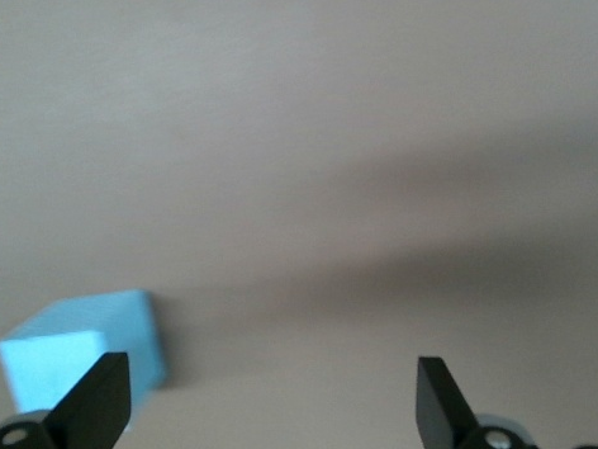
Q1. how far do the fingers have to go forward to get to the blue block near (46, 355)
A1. 95 mm.

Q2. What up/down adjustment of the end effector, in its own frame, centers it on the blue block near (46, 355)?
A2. 42 mm down.

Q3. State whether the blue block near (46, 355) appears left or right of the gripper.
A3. Left.

